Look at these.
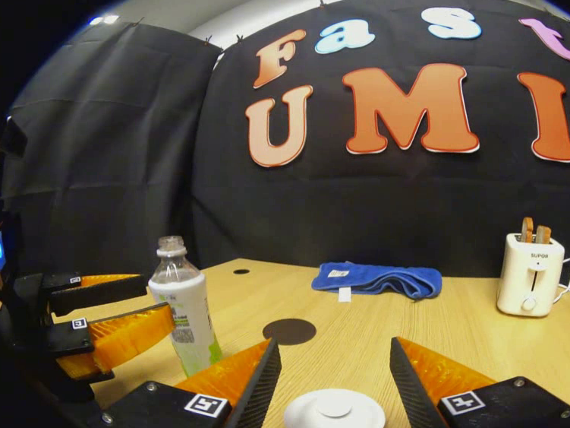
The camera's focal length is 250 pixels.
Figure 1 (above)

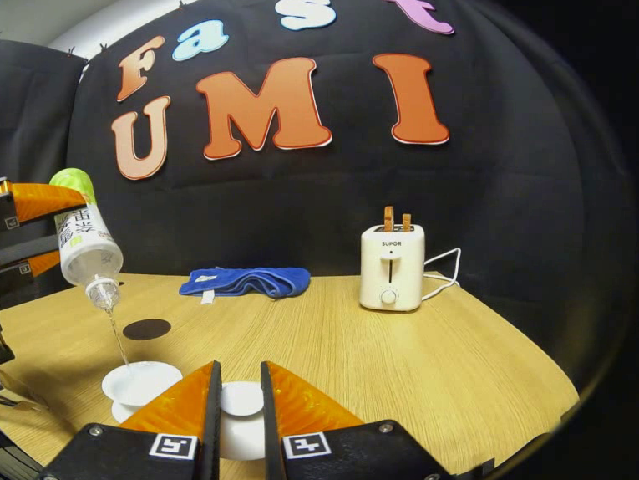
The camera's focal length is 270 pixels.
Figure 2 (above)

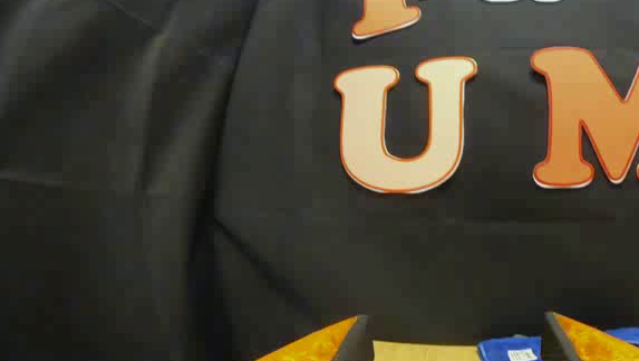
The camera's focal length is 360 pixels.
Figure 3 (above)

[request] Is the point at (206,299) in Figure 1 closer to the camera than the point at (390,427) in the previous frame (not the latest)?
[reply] Nope.
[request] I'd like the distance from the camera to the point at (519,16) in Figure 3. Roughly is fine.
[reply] 23 inches.
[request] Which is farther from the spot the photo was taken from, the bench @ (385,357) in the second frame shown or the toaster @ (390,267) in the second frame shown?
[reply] The toaster.
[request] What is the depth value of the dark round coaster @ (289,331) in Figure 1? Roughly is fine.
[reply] 15 inches.
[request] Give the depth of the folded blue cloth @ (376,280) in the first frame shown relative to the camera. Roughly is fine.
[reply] 21 inches.
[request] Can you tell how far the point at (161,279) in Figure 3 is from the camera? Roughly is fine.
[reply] 28 inches.
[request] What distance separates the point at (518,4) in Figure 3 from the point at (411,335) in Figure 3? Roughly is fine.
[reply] 32 inches.
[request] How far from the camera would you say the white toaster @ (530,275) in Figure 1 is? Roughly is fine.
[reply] 9 inches.
